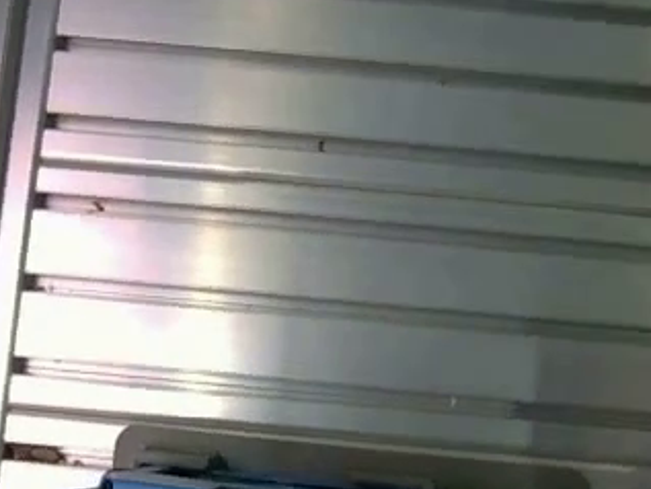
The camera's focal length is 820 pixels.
Camera-to-surface at column 7, row 29 range? Reply in plain English.
That's 40.9 centimetres.

Distance, the surface at column 7, row 29 to the surface at column 576, row 407? Reply in plain English.
I get 33.1 centimetres.

Give me the depth of the surface at column 481, row 467. Reply in plain English.
I'd estimate 36.6 centimetres.

In the actual world, the surface at column 339, row 479 is how far from the surface at column 356, row 354? Reply in plain English.
That's roughly 5.9 centimetres.

Give the depth of the surface at column 576, row 407 relative to the camera. Reply in plain English.
Depth: 37.9 centimetres.

How far into the scene is the surface at column 192, row 422, counting from the camera? Reply in plain English.
It's 37.5 centimetres away.

Find the distance between the surface at column 625, row 385 and the camera. Reply in plain English.
It's about 38.1 centimetres away.

Estimate depth: the surface at column 356, row 354. Reply in plain English.
It's 38.3 centimetres away.

